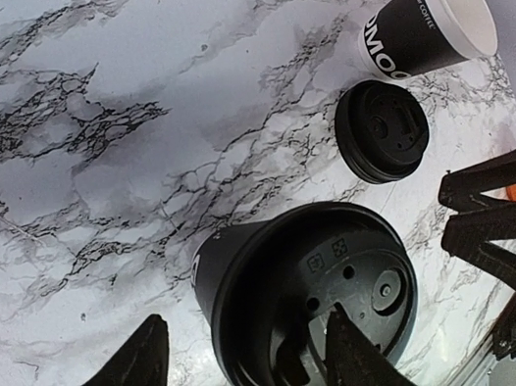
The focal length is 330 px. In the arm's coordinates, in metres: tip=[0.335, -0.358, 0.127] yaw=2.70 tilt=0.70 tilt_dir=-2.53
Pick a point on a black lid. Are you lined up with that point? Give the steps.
Black lid: pixel (382, 128)
Going straight down, the gripper lands at: (246, 329)
Gap right in the picture ≈ 0.156 m
Gap up in the picture ≈ 0.098 m
Picture right, in the arm's axes = (cos(yaw), sin(yaw)) = (cos(2.70), sin(2.70)) = (-0.904, 0.427)
Picture up, in the arm's axes = (-sin(yaw), cos(yaw)) = (-0.427, -0.904)
Move = gap right × picture right + gap up × picture up = 0.156 × (-0.904, 0.427) + 0.098 × (-0.427, -0.904) = (-0.183, -0.022) m
Target = tip + move = (0.335, -0.358) + (-0.183, -0.022) = (0.152, -0.380) m
Length of the move = √((-0.183)² + (-0.022)²) = 0.184 m
Lined up (within 0.02 m)? 0.184 ≥ 0.02, so no
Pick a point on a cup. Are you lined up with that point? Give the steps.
Cup: pixel (437, 25)
Going straight down, the gripper lands at: (246, 329)
Gap right in the picture ≈ 0.162 m
Gap up in the picture ≈ 0.162 m
Picture right, in the arm's axes = (cos(yaw), sin(yaw)) = (cos(2.70), sin(2.70)) = (-0.904, 0.427)
Picture up, in the arm's axes = (-sin(yaw), cos(yaw)) = (-0.427, -0.904)
Move = gap right × picture right + gap up × picture up = 0.162 × (-0.904, 0.427) + 0.162 × (-0.427, -0.904) = (-0.216, -0.077) m
Target = tip + move = (0.335, -0.358) + (-0.216, -0.077) = (0.119, -0.435) m
Length of the move = √((-0.216)² + (-0.077)²) = 0.229 m
Lined up (within 0.02 m)? 0.229 ≥ 0.02, so no
